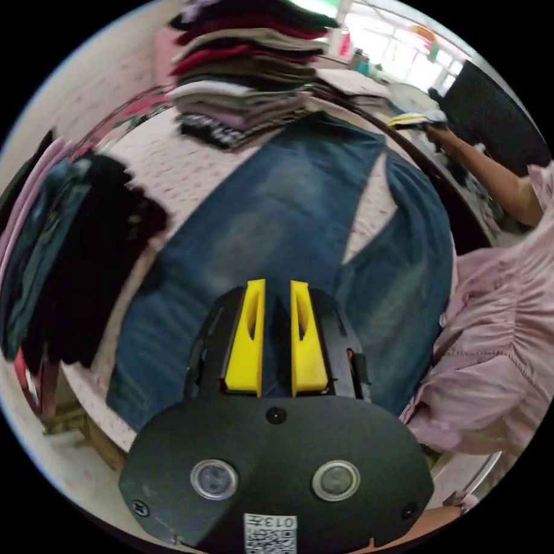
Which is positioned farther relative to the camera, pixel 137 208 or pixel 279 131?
pixel 279 131

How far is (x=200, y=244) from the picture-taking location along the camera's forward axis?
277mm

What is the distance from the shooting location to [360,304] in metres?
0.27

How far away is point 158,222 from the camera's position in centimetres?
26.6

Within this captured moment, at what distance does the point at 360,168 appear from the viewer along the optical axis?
36.4cm

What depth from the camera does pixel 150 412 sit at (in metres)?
0.18

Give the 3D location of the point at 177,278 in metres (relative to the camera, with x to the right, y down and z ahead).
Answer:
(-0.165, 0.002, 0.256)

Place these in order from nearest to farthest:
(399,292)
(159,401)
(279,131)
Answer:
(159,401) → (399,292) → (279,131)

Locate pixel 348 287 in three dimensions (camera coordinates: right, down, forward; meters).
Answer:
(0.122, 0.017, 0.276)

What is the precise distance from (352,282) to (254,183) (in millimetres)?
272

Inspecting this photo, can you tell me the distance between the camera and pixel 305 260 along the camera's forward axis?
0.28 meters

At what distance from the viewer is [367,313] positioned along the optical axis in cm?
26.1

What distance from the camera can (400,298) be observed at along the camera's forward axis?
0.27 metres

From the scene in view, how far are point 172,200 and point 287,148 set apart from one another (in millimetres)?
304

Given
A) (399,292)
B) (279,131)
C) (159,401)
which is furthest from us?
(279,131)

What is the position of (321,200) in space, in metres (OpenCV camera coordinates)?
(0.089, -0.156, 0.321)

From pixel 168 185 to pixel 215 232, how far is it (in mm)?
197

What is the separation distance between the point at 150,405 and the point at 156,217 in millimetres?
332

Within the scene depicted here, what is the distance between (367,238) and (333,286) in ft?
0.43

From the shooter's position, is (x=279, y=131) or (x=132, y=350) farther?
(x=279, y=131)

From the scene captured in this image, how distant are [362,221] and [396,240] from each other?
8.8 cm

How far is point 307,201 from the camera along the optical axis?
31.7 cm
